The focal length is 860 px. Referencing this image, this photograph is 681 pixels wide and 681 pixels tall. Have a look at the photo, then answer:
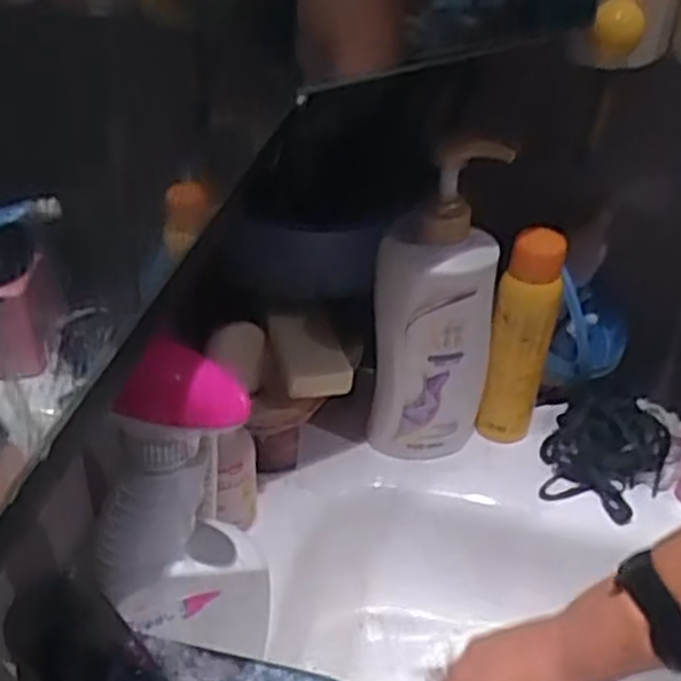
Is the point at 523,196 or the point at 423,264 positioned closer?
the point at 423,264

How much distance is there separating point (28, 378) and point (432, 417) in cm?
35.8

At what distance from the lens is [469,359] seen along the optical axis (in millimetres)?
629

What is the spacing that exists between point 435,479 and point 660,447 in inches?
6.74

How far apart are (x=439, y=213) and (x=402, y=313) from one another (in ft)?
0.231

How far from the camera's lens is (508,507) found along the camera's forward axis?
2.154 feet

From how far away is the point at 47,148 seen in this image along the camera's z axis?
857mm

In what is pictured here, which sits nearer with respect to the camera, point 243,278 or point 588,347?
point 243,278

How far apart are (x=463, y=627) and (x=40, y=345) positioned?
0.426 metres

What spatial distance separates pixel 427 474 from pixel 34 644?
394 millimetres

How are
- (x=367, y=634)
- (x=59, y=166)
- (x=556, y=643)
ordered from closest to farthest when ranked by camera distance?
1. (x=556, y=643)
2. (x=367, y=634)
3. (x=59, y=166)

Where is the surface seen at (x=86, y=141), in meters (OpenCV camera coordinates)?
(-0.257, -0.200, 0.871)

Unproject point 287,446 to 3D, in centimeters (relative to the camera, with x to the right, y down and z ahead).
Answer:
(-4.1, 8.0, 64.6)

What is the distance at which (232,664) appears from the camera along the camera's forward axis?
380 millimetres

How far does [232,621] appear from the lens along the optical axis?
522 millimetres

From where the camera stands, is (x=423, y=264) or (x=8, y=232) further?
(x=8, y=232)

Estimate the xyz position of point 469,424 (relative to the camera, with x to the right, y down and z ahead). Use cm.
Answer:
(9.9, 6.6, 67.2)

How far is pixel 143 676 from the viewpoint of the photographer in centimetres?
34.0

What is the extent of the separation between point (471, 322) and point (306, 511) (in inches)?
7.46

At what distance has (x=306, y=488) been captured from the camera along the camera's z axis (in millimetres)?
661

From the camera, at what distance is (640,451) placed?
26.31 inches

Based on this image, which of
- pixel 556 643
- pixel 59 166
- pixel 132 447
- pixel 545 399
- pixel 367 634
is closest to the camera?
pixel 132 447

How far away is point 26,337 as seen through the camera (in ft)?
2.369
